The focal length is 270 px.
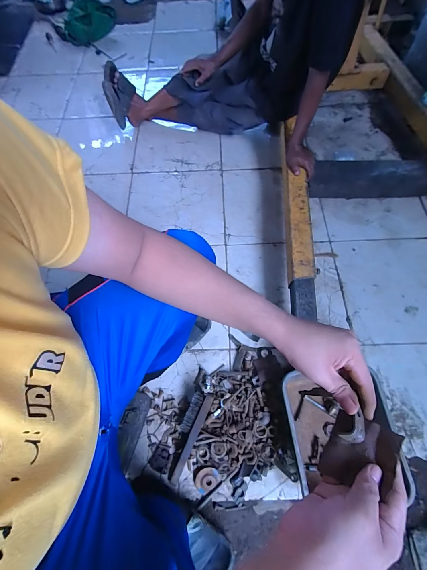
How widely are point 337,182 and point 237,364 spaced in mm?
793

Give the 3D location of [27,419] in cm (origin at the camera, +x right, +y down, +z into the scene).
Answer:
(-15.3, 11.1, 22.0)

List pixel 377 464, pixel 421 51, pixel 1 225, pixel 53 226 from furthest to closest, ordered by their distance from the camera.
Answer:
pixel 421 51, pixel 377 464, pixel 53 226, pixel 1 225

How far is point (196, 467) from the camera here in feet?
2.38

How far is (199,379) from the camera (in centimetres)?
81.6

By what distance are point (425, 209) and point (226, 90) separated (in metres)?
0.89

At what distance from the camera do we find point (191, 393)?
799 millimetres

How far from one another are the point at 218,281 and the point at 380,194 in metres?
1.01

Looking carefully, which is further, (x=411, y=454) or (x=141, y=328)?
(x=411, y=454)

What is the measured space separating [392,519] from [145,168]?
4.188 feet

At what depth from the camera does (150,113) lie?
118.9 cm

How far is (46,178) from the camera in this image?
0.22 metres

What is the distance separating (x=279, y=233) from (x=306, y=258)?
245mm

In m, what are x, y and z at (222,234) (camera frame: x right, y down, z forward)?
(0.038, -0.193, 1.049)

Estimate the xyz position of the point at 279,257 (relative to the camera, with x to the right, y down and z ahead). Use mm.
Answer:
(246, -100, 997)

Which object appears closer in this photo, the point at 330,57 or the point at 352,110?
the point at 330,57

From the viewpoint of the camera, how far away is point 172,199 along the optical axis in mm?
1131

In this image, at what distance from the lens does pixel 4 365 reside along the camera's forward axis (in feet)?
0.68

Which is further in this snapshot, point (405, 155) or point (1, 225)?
point (405, 155)

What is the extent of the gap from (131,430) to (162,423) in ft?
0.41

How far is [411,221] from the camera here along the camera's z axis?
1.01 meters

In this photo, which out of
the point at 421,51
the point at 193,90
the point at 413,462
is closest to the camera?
the point at 413,462

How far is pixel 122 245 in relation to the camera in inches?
13.10
